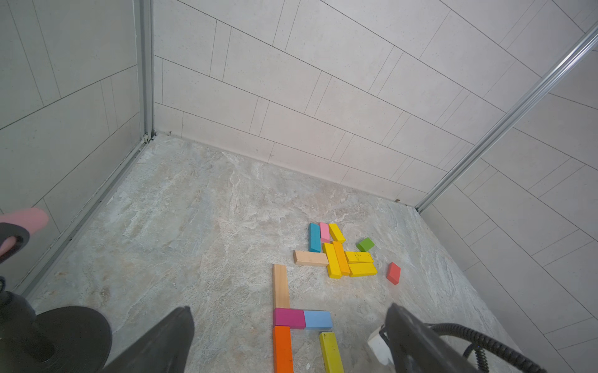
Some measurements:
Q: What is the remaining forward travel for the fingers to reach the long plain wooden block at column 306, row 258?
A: around 31.0 cm
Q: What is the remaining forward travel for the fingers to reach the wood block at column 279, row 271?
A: around 26.1 cm
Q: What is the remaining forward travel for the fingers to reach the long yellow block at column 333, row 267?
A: around 31.3 cm
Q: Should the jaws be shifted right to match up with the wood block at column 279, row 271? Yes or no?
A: no
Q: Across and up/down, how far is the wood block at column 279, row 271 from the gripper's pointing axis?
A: 2.4 cm to the left, 24.1 cm down
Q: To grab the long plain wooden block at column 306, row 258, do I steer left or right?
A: right
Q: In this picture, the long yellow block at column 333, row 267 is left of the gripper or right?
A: right
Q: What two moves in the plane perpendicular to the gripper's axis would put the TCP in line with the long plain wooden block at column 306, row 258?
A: 3.7 cm to the right, 25.4 cm down
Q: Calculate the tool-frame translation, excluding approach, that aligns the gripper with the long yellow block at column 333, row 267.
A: 10.3 cm to the right, 28.3 cm down
